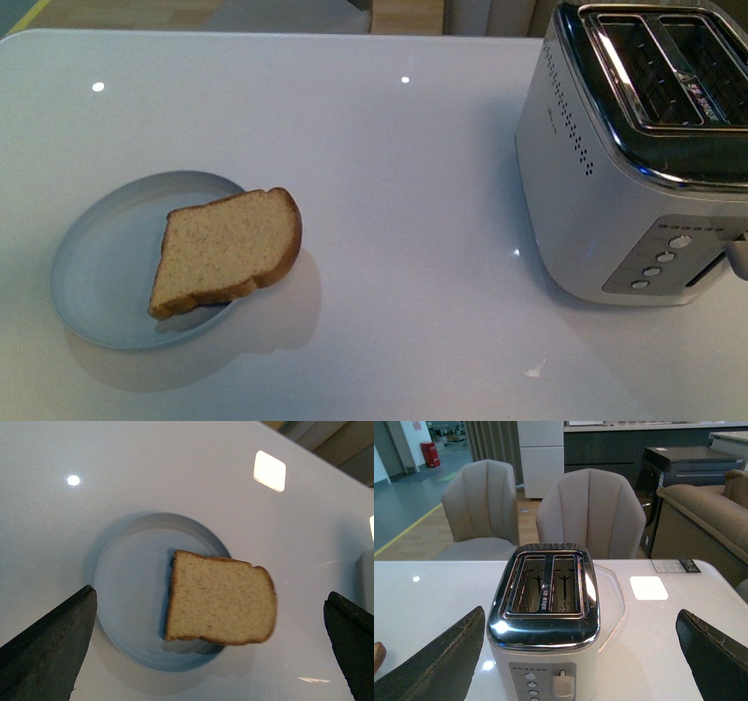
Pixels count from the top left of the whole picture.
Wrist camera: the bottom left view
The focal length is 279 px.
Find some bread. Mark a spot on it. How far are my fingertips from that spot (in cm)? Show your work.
Where the fingertips would meet: at (208, 597), depth ≈ 10.2 cm
Bread: at (219, 599), depth ≈ 35.2 cm
Ahead = object depth - fingertip depth = 35.2 - 10.2 = 25.0 cm
Right of the fingertips ≈ 3.6 cm
Down from the fingertips ≈ 5.4 cm
Total distance = √(ahead² + right² + down²) = √(25.0² + 3.6² + 5.4²) = 25.8 cm
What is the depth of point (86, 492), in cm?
36.9
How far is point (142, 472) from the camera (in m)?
0.422
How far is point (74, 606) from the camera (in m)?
0.084
